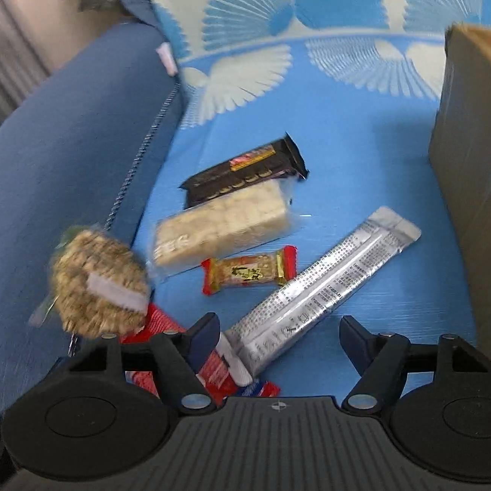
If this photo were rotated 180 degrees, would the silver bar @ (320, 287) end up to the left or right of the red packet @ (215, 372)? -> Left
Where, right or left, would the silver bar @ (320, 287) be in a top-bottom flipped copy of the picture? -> Right
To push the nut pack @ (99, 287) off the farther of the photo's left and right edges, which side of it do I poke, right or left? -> Left
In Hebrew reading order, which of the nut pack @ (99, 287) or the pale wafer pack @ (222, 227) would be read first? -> The pale wafer pack
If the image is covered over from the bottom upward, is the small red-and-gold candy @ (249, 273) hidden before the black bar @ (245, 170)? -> Yes
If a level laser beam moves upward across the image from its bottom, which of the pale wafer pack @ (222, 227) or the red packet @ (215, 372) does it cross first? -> The red packet
